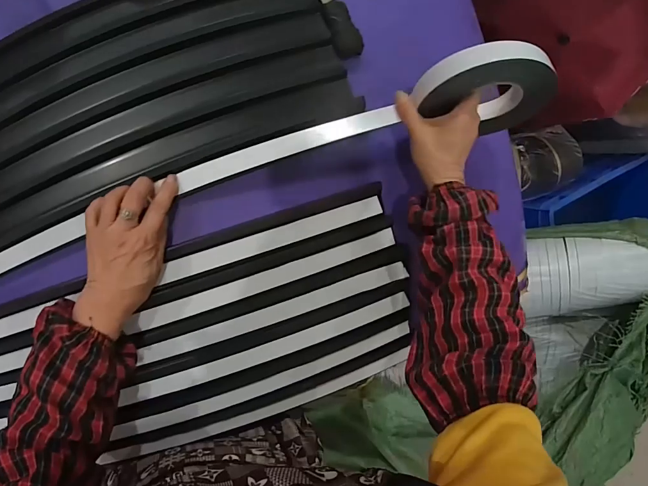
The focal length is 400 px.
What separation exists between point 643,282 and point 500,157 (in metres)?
0.492

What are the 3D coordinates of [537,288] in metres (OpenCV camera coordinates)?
(0.442, 0.095, 0.724)

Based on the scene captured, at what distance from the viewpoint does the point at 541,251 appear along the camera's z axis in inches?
28.86

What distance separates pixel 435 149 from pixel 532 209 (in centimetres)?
79.2

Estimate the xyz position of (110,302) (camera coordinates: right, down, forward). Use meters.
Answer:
(-0.184, 0.053, 0.304)

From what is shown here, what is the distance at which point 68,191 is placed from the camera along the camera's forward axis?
1.032ft

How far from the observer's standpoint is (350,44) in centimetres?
38.8

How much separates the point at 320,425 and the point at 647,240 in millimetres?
918

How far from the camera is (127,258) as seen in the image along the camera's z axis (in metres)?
0.313

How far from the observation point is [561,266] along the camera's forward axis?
0.708m

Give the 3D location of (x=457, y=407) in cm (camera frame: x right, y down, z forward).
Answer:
(11.3, 13.7, 29.7)

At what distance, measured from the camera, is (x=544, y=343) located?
3.008 ft

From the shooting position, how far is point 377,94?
0.408 meters

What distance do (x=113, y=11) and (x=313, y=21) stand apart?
212 millimetres

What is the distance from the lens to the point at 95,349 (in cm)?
28.1

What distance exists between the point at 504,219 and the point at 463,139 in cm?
19.6

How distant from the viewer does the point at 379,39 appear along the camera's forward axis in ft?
1.320

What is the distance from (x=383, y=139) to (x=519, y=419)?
1.054 ft
